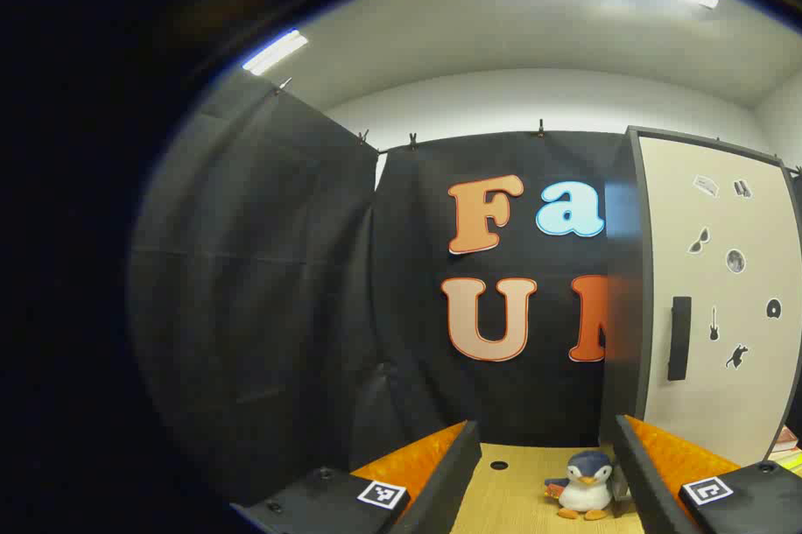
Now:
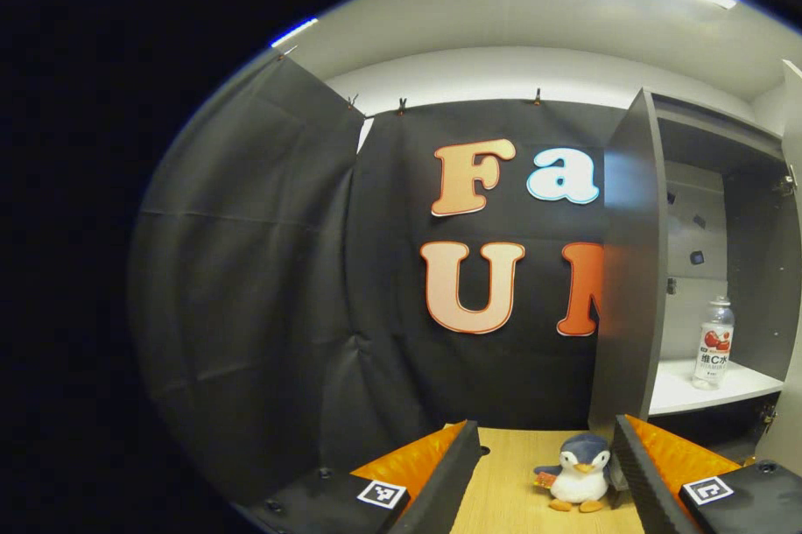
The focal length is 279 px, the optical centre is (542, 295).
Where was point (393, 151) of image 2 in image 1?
[409, 189]
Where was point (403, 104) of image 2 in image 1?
[413, 139]
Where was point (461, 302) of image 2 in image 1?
[481, 333]
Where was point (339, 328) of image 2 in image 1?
[368, 357]
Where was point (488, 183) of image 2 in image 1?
[500, 220]
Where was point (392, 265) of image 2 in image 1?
[415, 298]
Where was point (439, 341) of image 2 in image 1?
[462, 369]
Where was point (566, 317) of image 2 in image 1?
[577, 345]
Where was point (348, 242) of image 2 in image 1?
[374, 277]
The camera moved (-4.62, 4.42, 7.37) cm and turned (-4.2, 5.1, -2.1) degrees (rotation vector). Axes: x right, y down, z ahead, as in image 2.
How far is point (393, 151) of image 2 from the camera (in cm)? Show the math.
In image 1: (409, 189)
Lens distortion: too large to triangulate
Depth ≈ 84.6 cm
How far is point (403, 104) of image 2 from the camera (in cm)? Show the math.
In image 1: (413, 139)
Lens distortion: too large to triangulate
Depth ≈ 83.0 cm
